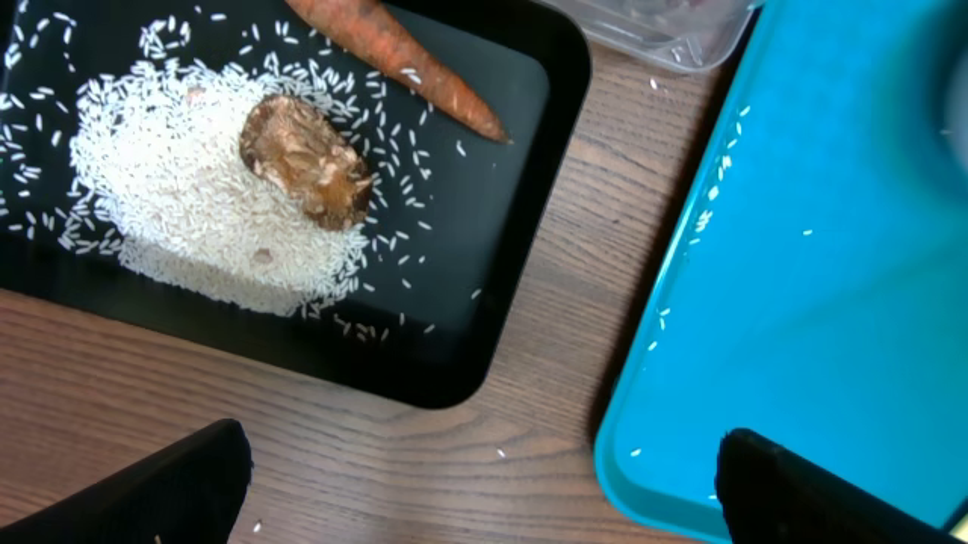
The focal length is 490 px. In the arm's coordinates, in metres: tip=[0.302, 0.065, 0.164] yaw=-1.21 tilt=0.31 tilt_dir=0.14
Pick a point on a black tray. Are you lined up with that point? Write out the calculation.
Black tray: pixel (508, 43)
Where the gripper would land: (460, 289)
Offset right in the image ≈ 0.023 m
Offset up in the image ≈ 0.123 m
Image right, in the arm's axes = (cos(yaw), sin(yaw)) = (cos(-1.21), sin(-1.21)) = (0.353, -0.936)
Image up, in the arm's axes = (-sin(yaw), cos(yaw)) = (0.936, 0.353)
Move = offset right × image right + offset up × image up = 0.023 × (0.353, -0.936) + 0.123 × (0.936, 0.353) = (0.123, 0.022) m
Goal = tip + move = (0.302, 0.065) + (0.123, 0.022) = (0.425, 0.087) m
Length of the move = √(0.123² + 0.022²) = 0.125 m
Lined up (within 0.02 m)? 0.125 ≥ 0.02, so no
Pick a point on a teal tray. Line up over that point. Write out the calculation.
Teal tray: pixel (802, 345)
Where the gripper would land: (460, 289)
Offset right in the image ≈ 0.198 m
Offset up in the image ≈ -0.033 m
Image right, in the arm's axes = (cos(yaw), sin(yaw)) = (cos(-1.21), sin(-1.21)) = (0.353, -0.936)
Image up, in the arm's axes = (-sin(yaw), cos(yaw)) = (0.936, 0.353)
Move = offset right × image right + offset up × image up = 0.198 × (0.353, -0.936) + (-0.033) × (0.936, 0.353) = (0.039, -0.197) m
Goal = tip + move = (0.302, 0.065) + (0.039, -0.197) = (0.341, -0.132) m
Length of the move = √(0.039² + (-0.197)²) = 0.201 m
Lined up before moving (within 0.02 m)? 0.201 ≥ 0.02, so no
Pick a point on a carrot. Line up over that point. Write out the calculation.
Carrot: pixel (357, 23)
Where the gripper would land: (460, 289)
Offset right in the image ≈ -0.046 m
Offset up in the image ≈ 0.123 m
Image right, in the arm's axes = (cos(yaw), sin(yaw)) = (cos(-1.21), sin(-1.21)) = (0.353, -0.936)
Image up, in the arm's axes = (-sin(yaw), cos(yaw)) = (0.936, 0.353)
Move = offset right × image right + offset up × image up = -0.046 × (0.353, -0.936) + 0.123 × (0.936, 0.353) = (0.099, 0.086) m
Goal = tip + move = (0.302, 0.065) + (0.099, 0.086) = (0.401, 0.151) m
Length of the move = √(0.099² + 0.086²) = 0.131 m
Lined up before moving (within 0.02 m)? 0.131 ≥ 0.02, so no
